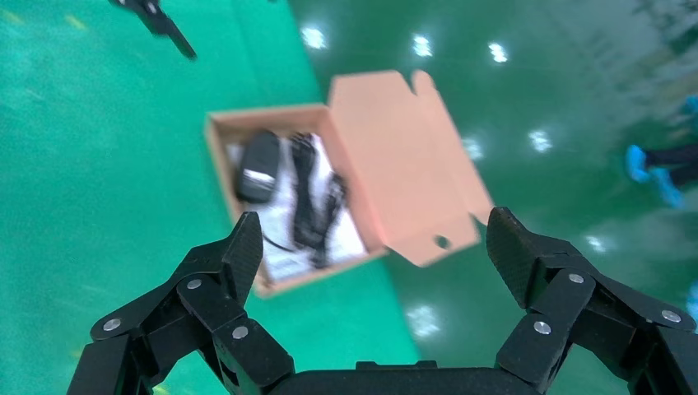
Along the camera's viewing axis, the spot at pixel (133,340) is 8.5 centimeters out.
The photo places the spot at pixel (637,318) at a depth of 8.8 centimeters.
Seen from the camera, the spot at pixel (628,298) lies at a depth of 9.4 centimeters.
